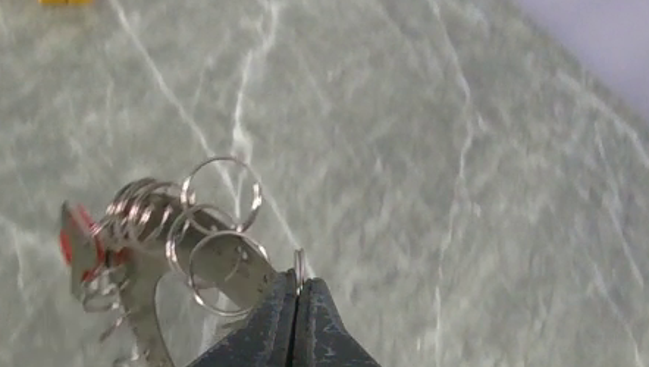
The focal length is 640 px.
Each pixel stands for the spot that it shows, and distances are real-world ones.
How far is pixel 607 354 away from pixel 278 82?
0.314m

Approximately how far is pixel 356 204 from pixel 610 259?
22.6 centimetres

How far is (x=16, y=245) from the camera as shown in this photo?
1.121 feet

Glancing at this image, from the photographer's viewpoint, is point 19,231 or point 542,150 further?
point 542,150

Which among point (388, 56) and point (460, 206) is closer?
point (460, 206)

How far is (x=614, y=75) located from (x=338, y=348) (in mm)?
637

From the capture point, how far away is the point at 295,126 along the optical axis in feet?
1.512

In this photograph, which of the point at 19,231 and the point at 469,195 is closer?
the point at 19,231

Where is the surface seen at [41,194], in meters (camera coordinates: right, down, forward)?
(-0.162, 0.007, 0.363)

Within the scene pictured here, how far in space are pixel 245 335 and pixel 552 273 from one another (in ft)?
1.377

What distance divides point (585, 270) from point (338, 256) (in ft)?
0.695

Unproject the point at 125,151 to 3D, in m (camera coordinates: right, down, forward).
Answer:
(-0.124, -0.019, 0.398)

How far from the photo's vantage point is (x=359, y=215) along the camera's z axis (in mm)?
439

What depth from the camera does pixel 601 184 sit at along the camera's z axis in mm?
556

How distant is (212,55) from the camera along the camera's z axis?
0.468 metres

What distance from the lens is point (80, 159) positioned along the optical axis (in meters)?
0.383

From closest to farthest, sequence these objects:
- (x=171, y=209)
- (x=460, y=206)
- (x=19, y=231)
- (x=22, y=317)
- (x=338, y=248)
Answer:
(x=171, y=209) → (x=22, y=317) → (x=19, y=231) → (x=338, y=248) → (x=460, y=206)

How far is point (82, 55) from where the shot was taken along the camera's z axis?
1.395 ft

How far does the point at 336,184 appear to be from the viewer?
1.463 ft

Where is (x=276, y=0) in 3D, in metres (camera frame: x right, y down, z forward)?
(-0.039, -0.149, 0.525)

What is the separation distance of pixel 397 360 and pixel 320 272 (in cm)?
7.3

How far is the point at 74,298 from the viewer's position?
13.28 inches

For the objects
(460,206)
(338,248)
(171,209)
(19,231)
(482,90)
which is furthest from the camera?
(482,90)
